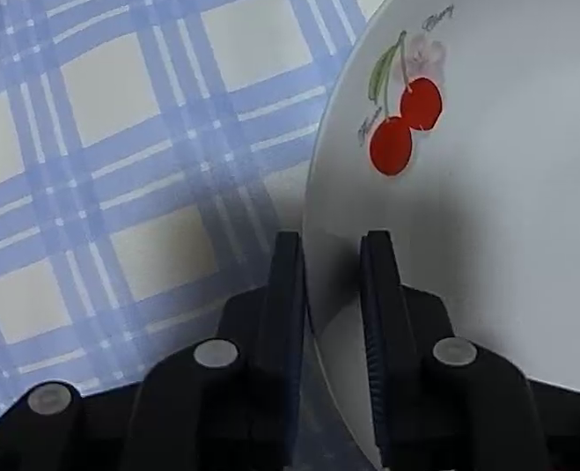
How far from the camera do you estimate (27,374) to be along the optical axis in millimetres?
160

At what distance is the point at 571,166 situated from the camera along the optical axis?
14.8 centimetres

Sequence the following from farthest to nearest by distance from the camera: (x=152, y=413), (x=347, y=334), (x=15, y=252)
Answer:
1. (x=15, y=252)
2. (x=347, y=334)
3. (x=152, y=413)

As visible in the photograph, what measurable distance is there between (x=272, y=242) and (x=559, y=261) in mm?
87

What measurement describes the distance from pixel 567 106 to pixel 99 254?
0.489ft

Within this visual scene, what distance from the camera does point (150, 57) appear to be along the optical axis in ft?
0.529

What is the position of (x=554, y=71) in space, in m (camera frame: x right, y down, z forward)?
(0.079, -0.046, 0.143)

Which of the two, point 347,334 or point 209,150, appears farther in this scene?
point 209,150

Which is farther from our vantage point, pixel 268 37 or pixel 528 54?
pixel 268 37

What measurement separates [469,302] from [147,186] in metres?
0.100

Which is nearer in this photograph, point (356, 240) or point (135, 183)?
point (356, 240)

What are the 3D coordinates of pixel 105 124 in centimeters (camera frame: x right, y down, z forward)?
(-5.8, -3.2, 16.1)

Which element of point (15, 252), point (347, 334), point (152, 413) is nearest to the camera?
point (152, 413)

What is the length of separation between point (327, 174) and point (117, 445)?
0.242 ft

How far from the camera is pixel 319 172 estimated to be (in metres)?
0.120

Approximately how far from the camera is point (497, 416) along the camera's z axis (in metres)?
0.068

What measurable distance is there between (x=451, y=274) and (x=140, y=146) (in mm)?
99

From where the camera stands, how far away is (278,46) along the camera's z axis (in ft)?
0.533

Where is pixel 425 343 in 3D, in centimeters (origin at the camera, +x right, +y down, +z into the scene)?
(2.2, 1.9, 8.8)

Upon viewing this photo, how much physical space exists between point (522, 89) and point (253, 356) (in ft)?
0.362

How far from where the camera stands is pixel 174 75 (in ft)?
0.530

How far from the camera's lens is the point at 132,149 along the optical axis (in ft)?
0.527

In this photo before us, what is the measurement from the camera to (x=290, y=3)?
0.163 m
